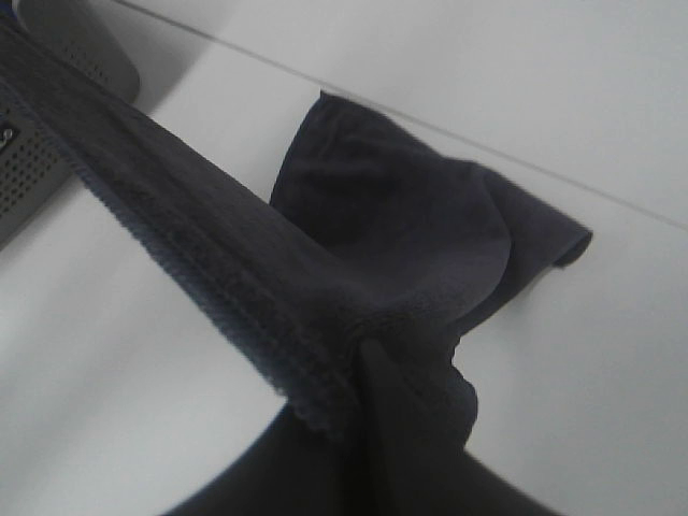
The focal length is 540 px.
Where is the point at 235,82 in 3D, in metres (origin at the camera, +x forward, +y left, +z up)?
(0.575, 0.115, 0.168)

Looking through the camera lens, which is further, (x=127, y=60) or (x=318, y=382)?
(x=127, y=60)

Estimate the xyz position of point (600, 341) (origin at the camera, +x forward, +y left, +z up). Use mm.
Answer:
(466, -220, -88)

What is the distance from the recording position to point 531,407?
1.506 ft

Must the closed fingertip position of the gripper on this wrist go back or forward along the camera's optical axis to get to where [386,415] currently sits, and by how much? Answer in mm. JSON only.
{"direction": "back", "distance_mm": 36}

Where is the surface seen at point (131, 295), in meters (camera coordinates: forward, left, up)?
(0.519, 0.204, -0.053)

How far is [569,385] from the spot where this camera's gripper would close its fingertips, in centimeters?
39.9

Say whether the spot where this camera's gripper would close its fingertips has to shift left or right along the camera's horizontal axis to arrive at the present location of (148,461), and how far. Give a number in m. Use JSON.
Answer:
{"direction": "left", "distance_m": 0.170}

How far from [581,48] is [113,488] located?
602 mm

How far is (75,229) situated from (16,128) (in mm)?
112

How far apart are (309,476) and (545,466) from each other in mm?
441

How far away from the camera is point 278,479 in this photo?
0.222ft

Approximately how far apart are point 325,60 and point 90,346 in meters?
0.37

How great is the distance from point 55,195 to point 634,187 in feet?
1.86

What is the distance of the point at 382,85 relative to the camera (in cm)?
55.4

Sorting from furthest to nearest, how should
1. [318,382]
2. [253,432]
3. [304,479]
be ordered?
1. [253,432]
2. [318,382]
3. [304,479]

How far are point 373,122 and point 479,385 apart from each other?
0.878 feet

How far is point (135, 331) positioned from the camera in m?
0.51

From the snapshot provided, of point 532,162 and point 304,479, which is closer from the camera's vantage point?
point 304,479

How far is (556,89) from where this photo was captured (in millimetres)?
537

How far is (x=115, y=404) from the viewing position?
48.9 centimetres

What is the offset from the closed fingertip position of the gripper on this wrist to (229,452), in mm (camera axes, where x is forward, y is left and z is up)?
(348, 99, -153)

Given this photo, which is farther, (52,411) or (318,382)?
(52,411)

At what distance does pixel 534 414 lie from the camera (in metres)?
0.46

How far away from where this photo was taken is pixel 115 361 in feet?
1.64

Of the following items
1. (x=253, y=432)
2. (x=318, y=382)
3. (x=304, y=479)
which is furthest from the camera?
(x=253, y=432)

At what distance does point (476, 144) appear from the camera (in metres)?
0.53
